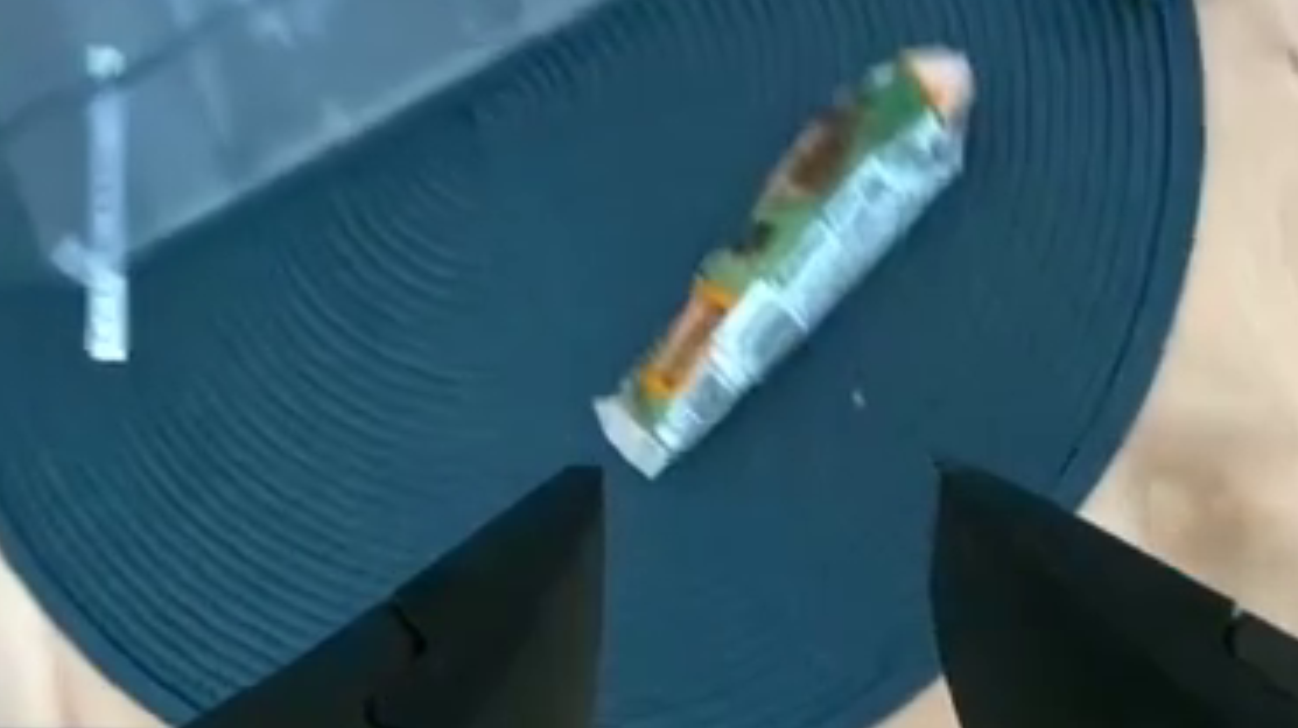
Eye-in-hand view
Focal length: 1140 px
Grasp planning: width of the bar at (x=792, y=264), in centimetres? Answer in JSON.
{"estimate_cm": 3.0}
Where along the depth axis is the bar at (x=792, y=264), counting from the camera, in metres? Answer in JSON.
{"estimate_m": 0.277}
